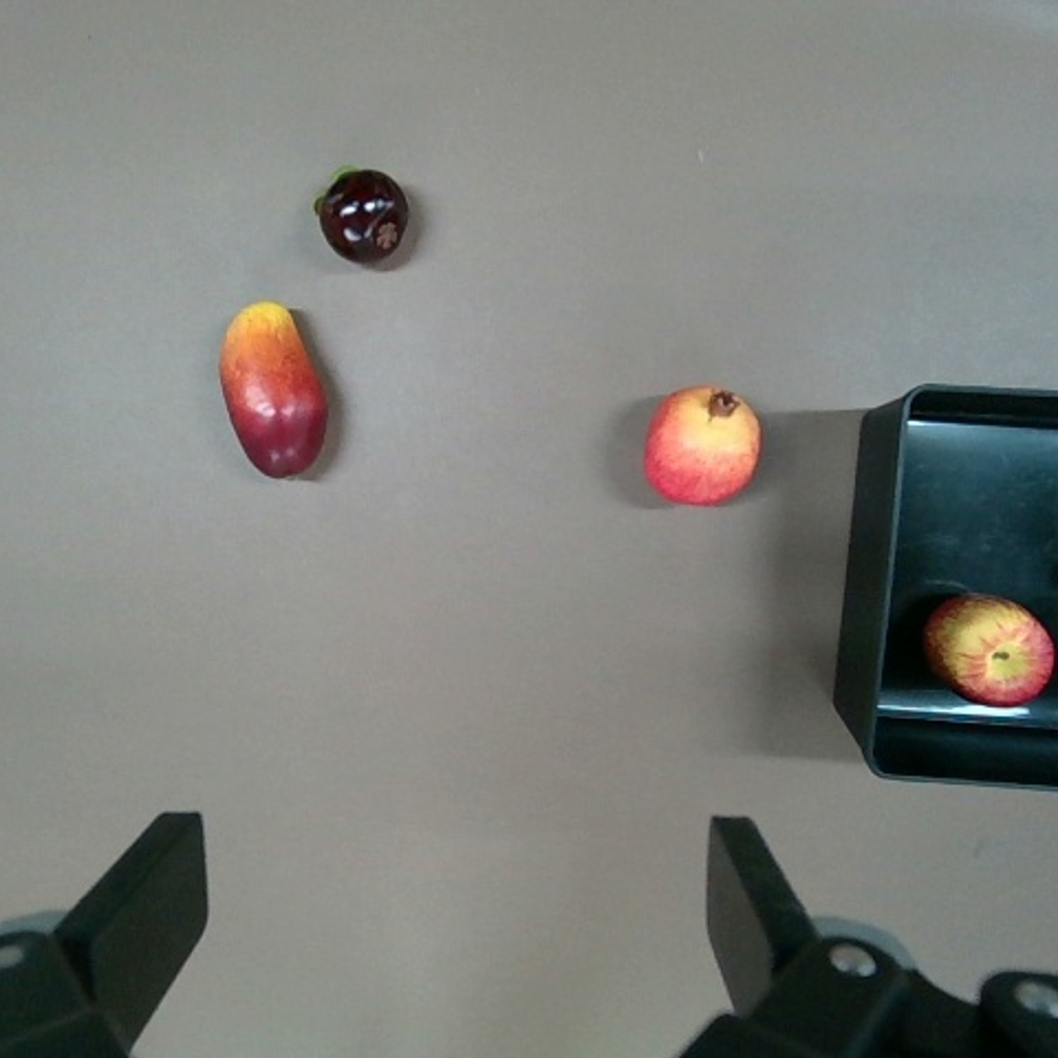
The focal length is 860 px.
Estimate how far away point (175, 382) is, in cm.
63.5
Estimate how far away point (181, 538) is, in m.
0.648
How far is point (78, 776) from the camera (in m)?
0.675
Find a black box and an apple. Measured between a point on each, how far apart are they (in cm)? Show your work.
Black box: at (1019, 494), depth ≈ 59.9 cm
Apple: at (990, 649), depth ≈ 54.6 cm
Difference in the image plane ≈ 11.4 cm
Depth difference = 59.9 − 54.6 = 5.3 cm
Straight-line distance = √(difference in the image plane² + depth difference²) = √(11.4² + 5.3²) = 12.6 cm
